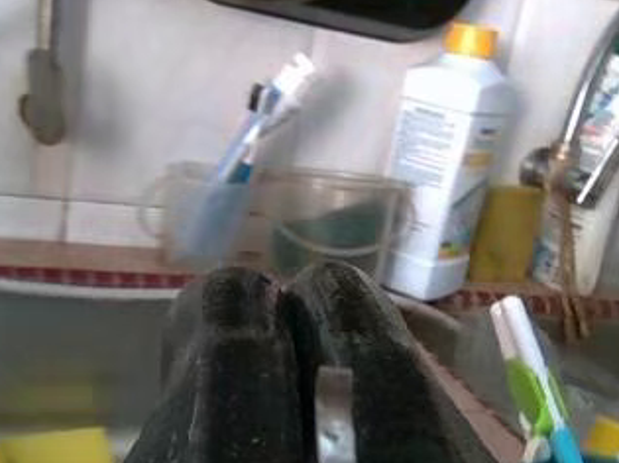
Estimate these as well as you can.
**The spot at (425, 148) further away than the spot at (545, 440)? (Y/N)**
Y.

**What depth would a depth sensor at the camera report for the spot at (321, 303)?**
0.085 m.

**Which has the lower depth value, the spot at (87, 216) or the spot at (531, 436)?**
The spot at (531, 436).

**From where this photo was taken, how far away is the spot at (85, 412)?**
0.601 m.

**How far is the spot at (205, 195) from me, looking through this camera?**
0.609 m.

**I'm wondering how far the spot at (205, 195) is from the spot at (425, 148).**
0.183 m.

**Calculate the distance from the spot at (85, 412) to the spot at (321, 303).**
0.561 m.

